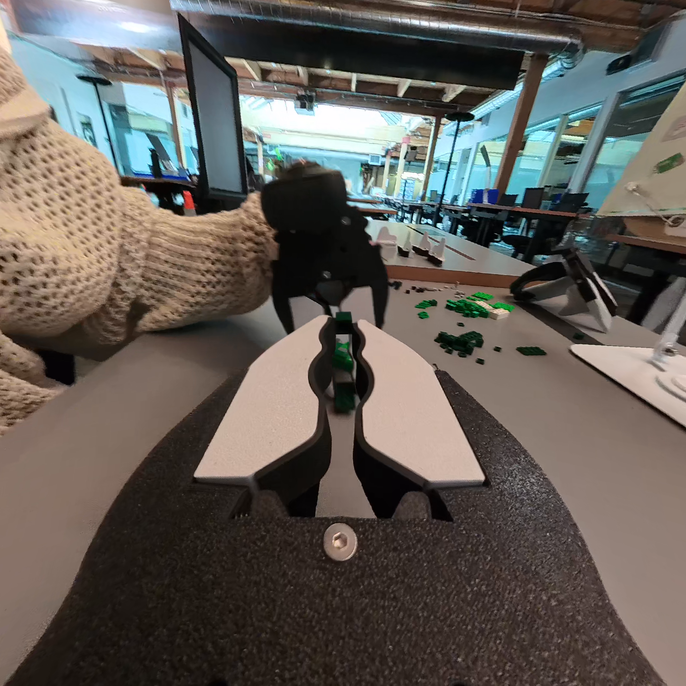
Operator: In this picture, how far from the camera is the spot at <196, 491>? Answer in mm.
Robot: Roughly 60 mm.
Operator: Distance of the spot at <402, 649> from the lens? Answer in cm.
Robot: Roughly 3.9 cm.
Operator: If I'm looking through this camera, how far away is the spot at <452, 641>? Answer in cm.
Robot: Roughly 4.0 cm.
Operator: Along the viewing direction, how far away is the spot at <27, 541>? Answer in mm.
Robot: Roughly 141 mm.
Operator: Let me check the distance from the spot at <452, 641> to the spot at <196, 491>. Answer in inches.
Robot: Roughly 2.0 in.
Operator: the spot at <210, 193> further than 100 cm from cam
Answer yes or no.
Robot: No.
